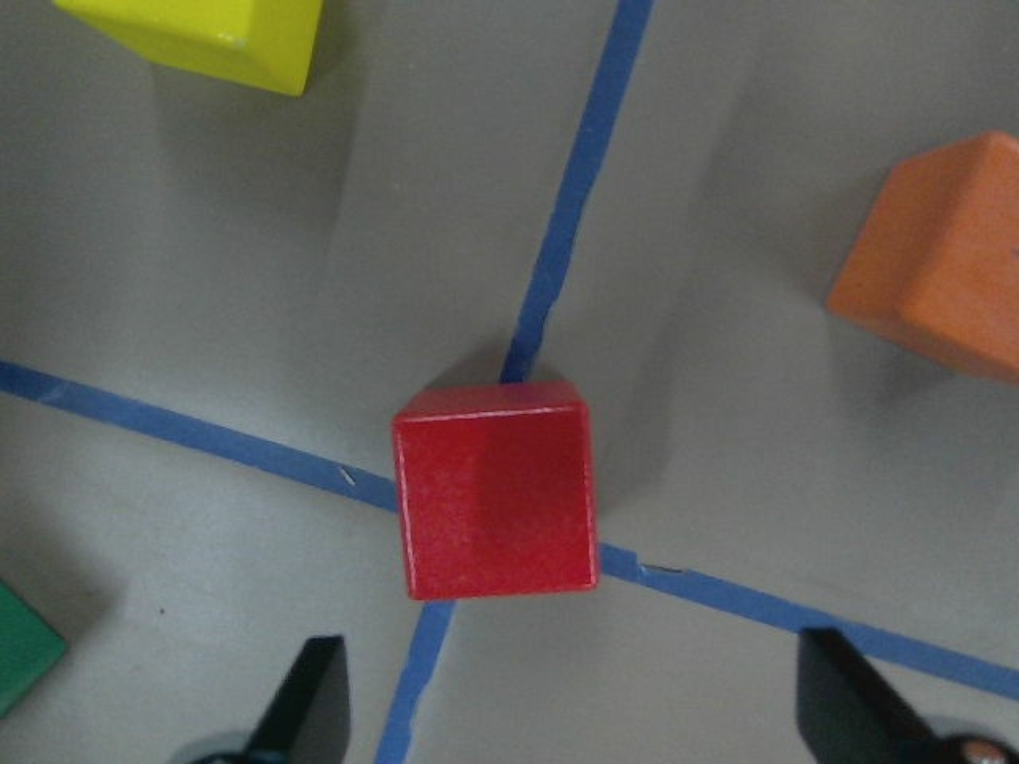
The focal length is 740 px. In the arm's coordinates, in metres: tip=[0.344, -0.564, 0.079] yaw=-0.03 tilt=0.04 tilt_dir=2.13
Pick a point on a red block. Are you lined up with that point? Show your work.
Red block: at (494, 457)
Going straight down, the gripper lands at: (563, 607)
Error right in the picture ≈ -0.017 m
Error up in the picture ≈ 0.039 m
Picture right, in the arm's axes = (cos(yaw), sin(yaw)) = (cos(-0.03), sin(-0.03)) = (1.000, -0.030)
Picture up, in the arm's axes = (-sin(yaw), cos(yaw)) = (0.030, 1.000)
Move = error right × picture right + error up × picture up = -0.017 × (1.000, -0.030) + 0.039 × (0.030, 1.000) = (-0.016, 0.040) m
Goal = tip + move = (0.344, -0.564) + (-0.016, 0.040) = (0.328, -0.524) m
Length of the move = √((-0.016)² + 0.040²) = 0.043 m
Lined up (within 0.02 m)? 0.043 ≥ 0.02, so no
